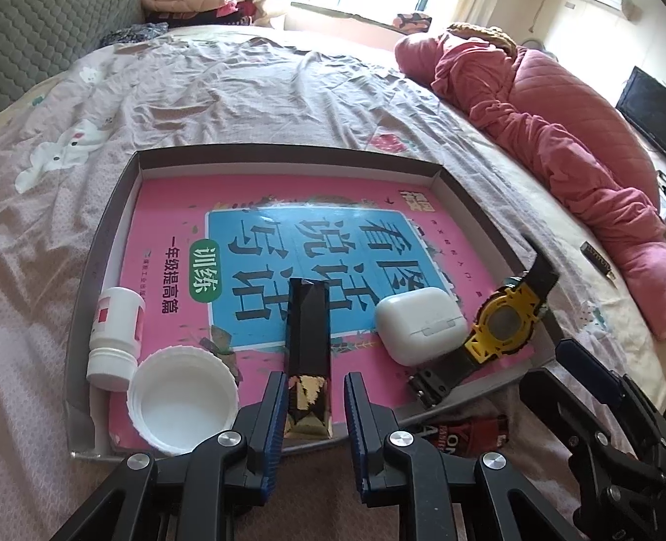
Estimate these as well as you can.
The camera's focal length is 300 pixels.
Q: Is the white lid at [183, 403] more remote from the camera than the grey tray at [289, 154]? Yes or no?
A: No.
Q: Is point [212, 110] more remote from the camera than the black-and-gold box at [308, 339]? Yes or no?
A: Yes.
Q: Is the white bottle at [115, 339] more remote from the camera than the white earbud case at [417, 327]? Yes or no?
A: No.
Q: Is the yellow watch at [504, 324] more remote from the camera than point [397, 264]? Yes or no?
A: No.
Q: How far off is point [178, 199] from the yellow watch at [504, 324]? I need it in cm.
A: They're about 25 cm apart.
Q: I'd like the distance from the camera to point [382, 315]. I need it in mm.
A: I'd say 167 mm.
